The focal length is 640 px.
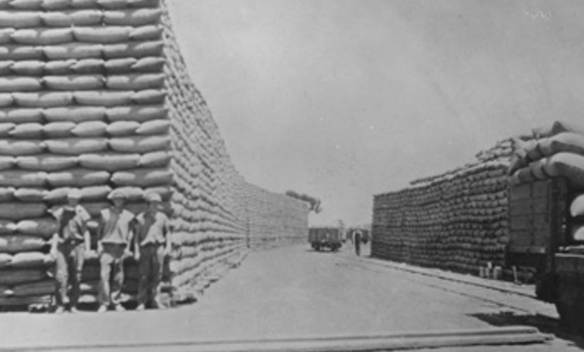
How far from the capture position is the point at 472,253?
12863mm

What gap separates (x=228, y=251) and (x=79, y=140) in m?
7.41

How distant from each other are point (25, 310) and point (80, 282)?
506 millimetres

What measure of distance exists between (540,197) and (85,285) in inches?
164

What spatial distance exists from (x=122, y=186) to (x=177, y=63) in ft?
5.00

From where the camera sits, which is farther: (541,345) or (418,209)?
(418,209)

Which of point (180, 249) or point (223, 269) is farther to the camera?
point (223, 269)

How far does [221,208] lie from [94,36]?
243 inches

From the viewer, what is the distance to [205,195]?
8814 mm

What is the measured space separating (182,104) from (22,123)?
5.76 ft

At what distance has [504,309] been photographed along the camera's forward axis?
6996mm

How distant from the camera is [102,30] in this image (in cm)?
552

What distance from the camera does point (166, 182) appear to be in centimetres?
557

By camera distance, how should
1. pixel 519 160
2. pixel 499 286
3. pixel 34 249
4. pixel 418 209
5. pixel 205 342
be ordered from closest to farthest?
pixel 205 342 < pixel 34 249 < pixel 519 160 < pixel 499 286 < pixel 418 209

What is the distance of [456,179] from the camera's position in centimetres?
1359

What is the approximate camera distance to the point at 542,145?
5.89 m

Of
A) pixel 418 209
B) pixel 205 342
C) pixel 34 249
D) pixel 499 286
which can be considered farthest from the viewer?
pixel 418 209

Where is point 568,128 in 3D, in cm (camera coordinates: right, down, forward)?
(243, -42, 572)

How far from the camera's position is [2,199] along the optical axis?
5.36 meters

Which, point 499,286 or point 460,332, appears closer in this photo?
point 460,332

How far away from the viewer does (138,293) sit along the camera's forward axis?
554 centimetres

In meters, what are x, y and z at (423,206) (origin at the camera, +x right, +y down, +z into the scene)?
(3.19, 0.73, 15.73)

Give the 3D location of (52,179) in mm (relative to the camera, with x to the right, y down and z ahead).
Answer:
(-2045, 28, 5398)
